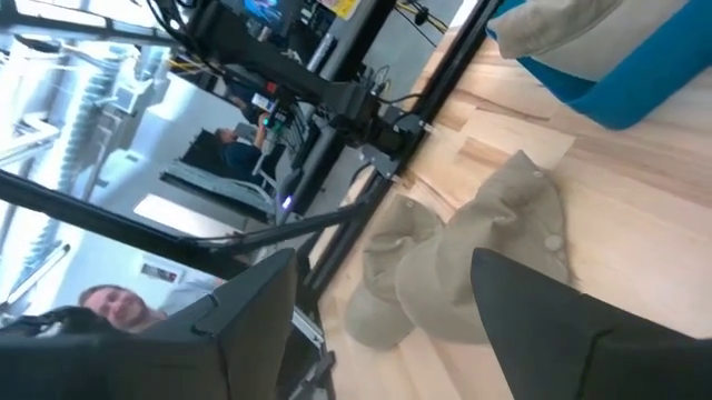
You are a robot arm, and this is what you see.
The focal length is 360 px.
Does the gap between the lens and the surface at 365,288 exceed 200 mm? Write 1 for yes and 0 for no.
1
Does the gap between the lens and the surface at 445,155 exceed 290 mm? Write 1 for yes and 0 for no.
1
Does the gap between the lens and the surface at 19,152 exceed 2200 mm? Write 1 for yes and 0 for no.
1
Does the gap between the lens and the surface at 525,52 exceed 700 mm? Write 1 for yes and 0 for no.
0
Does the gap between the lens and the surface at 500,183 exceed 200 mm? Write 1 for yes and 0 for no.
1
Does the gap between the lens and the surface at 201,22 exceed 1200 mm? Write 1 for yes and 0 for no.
0
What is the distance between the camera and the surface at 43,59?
About 3483 mm.
